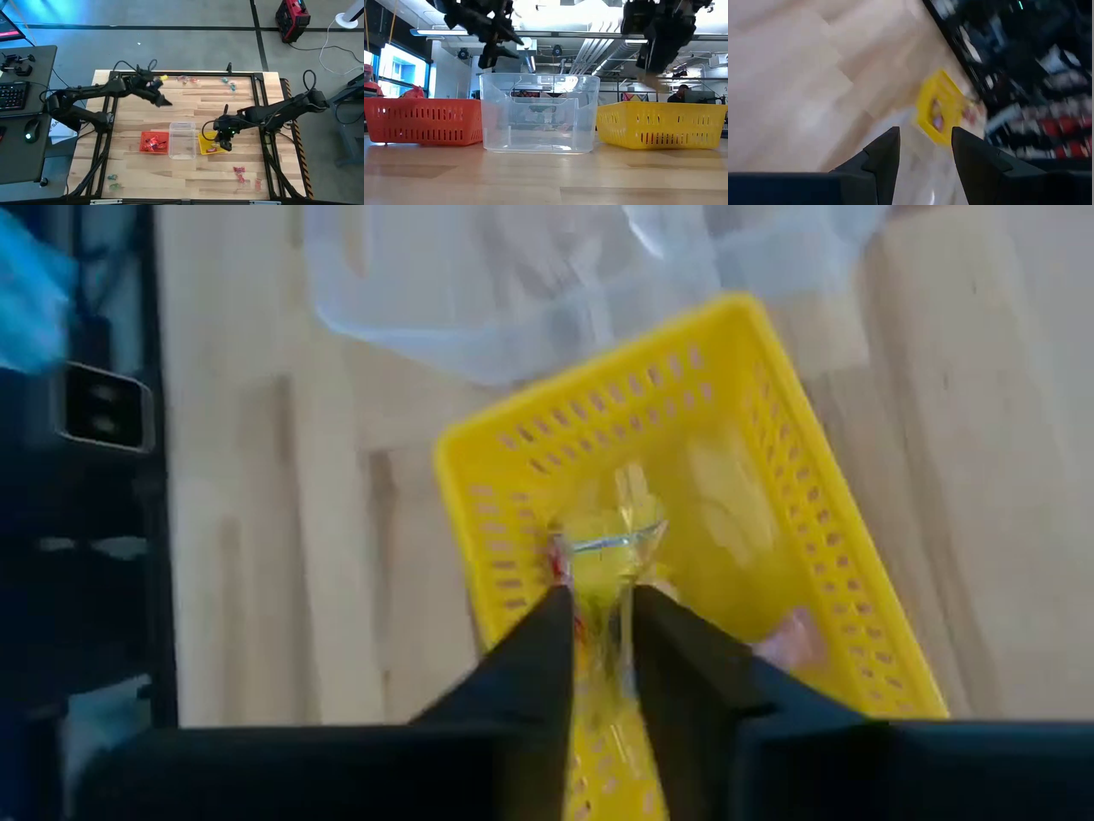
The gripper tips — how far from the yellow tub at (820,547), in centimeters? Format: JSON -> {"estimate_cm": 8.9}
